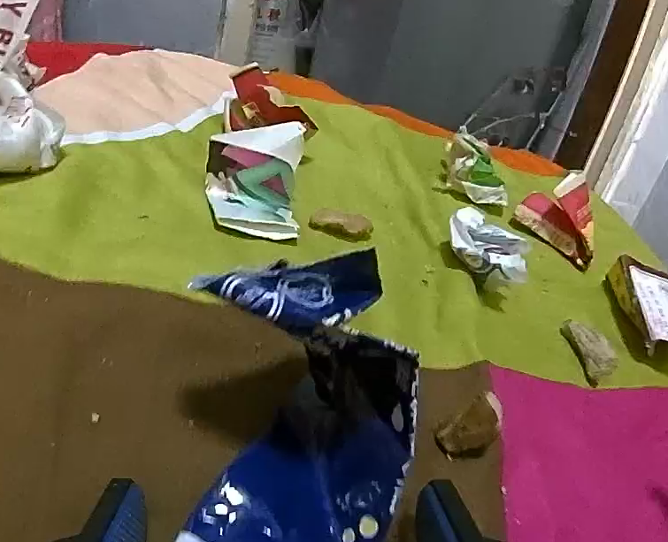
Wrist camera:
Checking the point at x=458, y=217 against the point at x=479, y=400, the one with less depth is the point at x=479, y=400.
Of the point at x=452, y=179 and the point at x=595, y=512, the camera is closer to the point at x=595, y=512.
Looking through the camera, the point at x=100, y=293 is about 0.146 m away.
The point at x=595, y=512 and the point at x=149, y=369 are 0.148 m apart.
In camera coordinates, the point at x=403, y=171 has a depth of 0.304 m.
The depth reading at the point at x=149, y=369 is 0.137 m.
